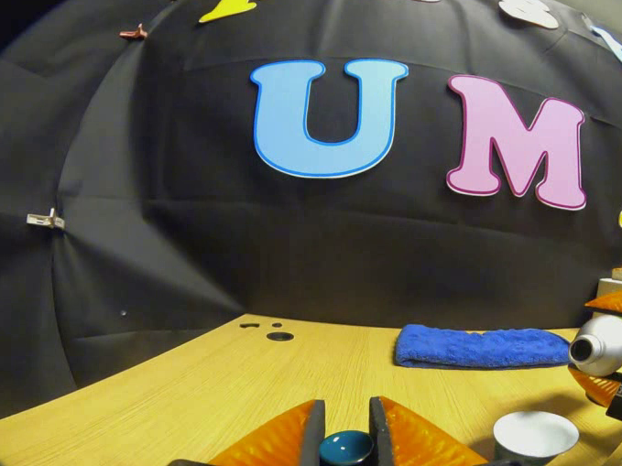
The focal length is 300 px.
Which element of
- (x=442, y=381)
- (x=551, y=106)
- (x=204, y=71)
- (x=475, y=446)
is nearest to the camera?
(x=475, y=446)

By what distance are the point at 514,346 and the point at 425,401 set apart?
0.262 metres

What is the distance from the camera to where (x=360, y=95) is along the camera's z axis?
561 mm

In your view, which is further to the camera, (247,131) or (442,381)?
(247,131)

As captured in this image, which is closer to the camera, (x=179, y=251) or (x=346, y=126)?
(x=346, y=126)

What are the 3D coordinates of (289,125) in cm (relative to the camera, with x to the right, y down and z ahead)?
(-5.1, -25.9, 58.7)

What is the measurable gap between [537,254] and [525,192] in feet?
0.536

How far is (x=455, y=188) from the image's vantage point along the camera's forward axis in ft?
1.786

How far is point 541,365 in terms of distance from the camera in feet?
1.103

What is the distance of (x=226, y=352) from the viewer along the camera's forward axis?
1.438ft

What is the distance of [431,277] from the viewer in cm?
58.5

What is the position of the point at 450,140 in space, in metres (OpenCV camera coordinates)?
(0.280, -0.230, 0.539)

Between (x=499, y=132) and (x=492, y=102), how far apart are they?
8.7 centimetres

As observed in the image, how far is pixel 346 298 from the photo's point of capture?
2.080 ft

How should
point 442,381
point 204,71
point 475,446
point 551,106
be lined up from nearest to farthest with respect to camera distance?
point 475,446
point 442,381
point 551,106
point 204,71

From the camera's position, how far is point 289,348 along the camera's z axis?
1.625ft

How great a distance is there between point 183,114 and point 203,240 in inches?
14.15

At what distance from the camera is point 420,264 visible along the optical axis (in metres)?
0.585

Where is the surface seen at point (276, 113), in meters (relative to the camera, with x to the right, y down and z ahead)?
(-0.081, -0.297, 0.589)

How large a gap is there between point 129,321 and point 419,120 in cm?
83.8

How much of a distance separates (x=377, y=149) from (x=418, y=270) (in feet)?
0.985

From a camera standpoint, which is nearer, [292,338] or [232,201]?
[292,338]

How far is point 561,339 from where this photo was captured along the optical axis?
385mm
